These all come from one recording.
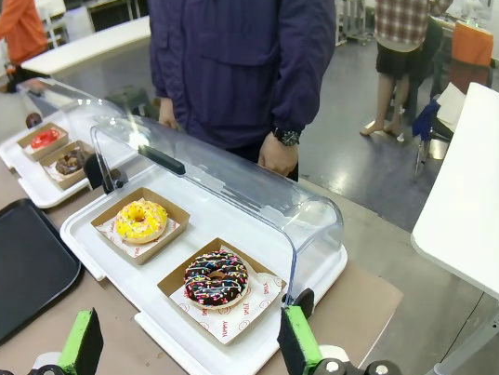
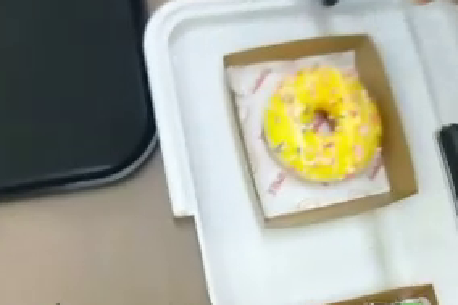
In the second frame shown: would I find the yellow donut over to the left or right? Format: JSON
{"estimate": "right"}
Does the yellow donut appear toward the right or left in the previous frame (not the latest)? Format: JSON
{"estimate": "left"}
